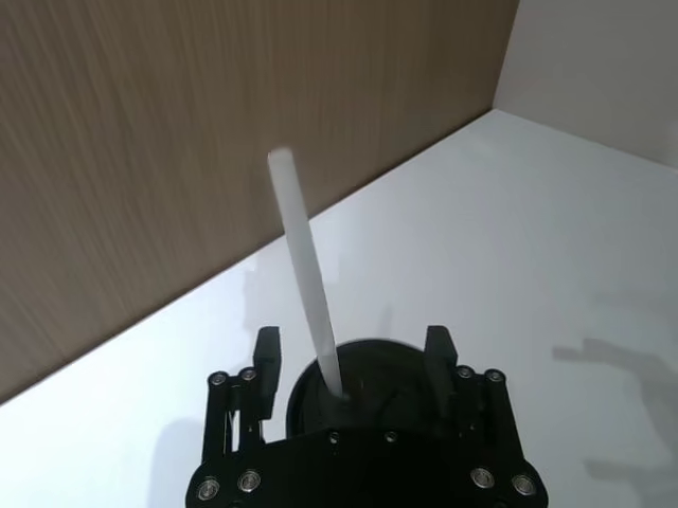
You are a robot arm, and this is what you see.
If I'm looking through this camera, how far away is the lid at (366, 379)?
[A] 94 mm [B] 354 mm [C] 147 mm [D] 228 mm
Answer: D
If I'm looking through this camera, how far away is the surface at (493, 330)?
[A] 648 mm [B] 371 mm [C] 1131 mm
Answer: B
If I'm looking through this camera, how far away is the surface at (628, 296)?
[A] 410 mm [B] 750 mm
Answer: A
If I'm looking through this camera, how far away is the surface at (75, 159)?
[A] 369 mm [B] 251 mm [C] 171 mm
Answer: B
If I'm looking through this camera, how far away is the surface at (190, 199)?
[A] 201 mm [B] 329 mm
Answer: B
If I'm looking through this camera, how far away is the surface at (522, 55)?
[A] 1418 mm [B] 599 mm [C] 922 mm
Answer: B
